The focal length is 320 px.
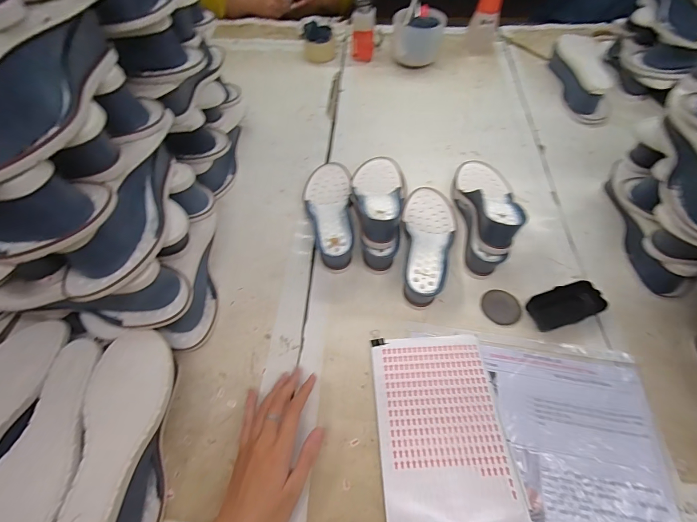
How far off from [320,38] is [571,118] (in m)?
0.624

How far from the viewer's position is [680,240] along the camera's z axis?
16.13 inches

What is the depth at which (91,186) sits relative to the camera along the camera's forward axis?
330mm

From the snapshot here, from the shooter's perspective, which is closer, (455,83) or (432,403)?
(432,403)

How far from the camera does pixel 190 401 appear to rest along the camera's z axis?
1.403ft

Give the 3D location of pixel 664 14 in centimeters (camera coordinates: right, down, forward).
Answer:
(63.7, -49.7, 65.4)

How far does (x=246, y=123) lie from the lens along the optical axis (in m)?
0.693

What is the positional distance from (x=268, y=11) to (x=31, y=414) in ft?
3.652

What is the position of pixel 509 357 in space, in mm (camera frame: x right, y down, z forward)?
(222, 133, 447)

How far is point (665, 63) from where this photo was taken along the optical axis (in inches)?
26.04

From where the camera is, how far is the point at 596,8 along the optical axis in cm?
106.3

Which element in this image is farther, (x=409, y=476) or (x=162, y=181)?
(x=162, y=181)

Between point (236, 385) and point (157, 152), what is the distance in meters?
0.319

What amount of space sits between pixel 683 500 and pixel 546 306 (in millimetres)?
245

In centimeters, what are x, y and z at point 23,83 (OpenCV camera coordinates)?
(-26.1, -14.3, 26.0)

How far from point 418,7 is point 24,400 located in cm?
104.3

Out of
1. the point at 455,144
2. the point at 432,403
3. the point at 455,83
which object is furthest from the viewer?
the point at 455,83

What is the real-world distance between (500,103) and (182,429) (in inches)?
35.04

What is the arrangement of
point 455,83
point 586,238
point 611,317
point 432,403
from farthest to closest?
point 455,83, point 586,238, point 611,317, point 432,403

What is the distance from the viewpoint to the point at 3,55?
0.246 m

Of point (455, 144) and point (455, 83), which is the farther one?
point (455, 83)

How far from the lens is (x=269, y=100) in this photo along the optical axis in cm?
73.7

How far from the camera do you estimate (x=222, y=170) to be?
0.630m
